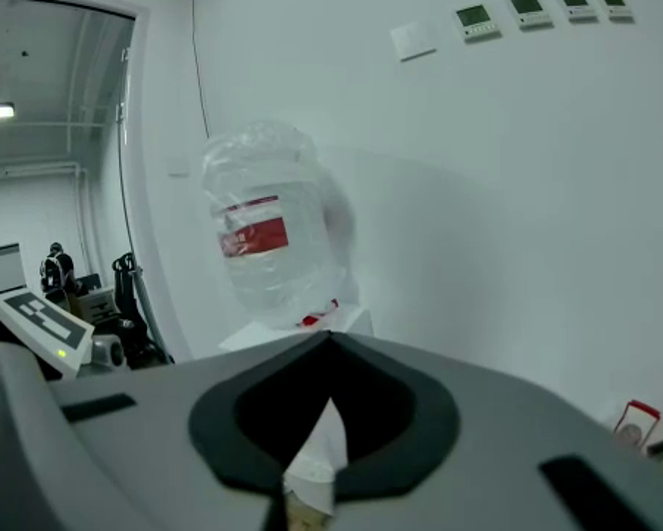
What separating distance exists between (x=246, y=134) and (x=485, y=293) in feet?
1.897

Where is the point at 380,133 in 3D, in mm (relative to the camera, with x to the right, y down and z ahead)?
(108, -294, 432)

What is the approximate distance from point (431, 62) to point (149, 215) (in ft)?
3.389

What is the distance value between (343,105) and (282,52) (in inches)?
11.59

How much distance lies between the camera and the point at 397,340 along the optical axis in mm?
575

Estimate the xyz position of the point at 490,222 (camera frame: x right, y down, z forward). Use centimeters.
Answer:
(31.7, -7.6, 37.8)

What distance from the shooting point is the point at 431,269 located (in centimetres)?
47.3

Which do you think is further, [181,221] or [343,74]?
[181,221]

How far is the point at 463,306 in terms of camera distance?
458 mm

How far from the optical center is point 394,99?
0.388 m

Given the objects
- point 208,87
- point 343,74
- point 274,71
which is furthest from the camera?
point 208,87

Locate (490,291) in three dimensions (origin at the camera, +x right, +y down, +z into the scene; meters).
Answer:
(0.337, 0.067, 0.417)

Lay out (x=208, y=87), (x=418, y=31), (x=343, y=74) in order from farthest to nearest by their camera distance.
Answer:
(x=208, y=87), (x=343, y=74), (x=418, y=31)

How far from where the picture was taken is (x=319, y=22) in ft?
1.262

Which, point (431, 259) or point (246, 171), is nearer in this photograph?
point (246, 171)

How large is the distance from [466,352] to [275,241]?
0.507 metres

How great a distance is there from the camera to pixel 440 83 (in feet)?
1.083

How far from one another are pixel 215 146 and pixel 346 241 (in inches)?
14.57

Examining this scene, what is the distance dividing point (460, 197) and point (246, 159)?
42.4 cm

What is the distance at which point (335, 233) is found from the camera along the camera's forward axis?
1.873ft

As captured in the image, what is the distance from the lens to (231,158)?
0.364m

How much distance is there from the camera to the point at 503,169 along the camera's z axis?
13.12 inches

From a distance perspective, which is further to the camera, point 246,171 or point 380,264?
point 380,264
